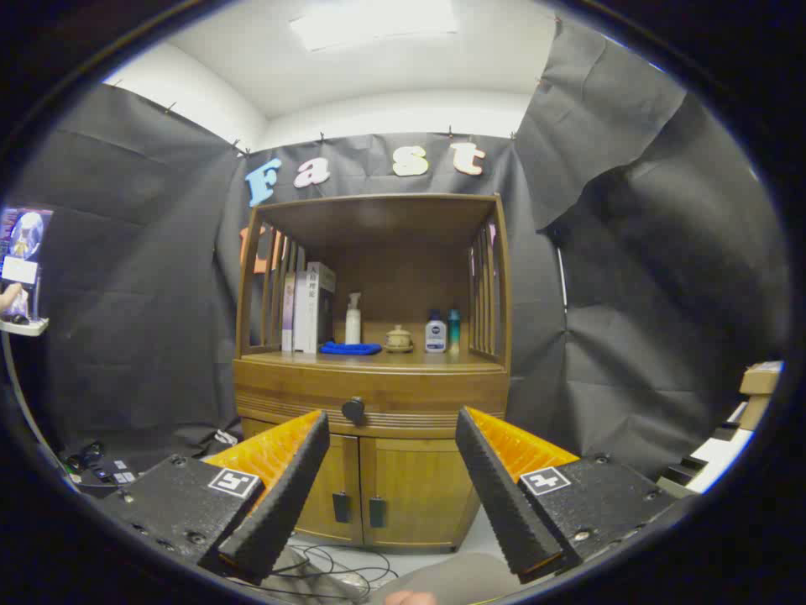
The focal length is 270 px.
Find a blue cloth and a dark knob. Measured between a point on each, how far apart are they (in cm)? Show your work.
Blue cloth: pixel (336, 349), depth ~ 67.9 cm
Dark knob: pixel (354, 406), depth ~ 41.7 cm
Difference across the image ~ 10.4 cm
Depth difference = 67.9 - 41.7 = 26.2 cm
Straight-line distance = sqrt(difference across the image**2 + depth difference**2) = sqrt(10.4**2 + 26.2**2) = 28.2 cm
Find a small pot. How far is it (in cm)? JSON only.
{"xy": [399, 337], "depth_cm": 74.2}
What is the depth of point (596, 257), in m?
0.75
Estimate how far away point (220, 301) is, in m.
1.21
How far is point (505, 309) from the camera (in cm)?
46.0
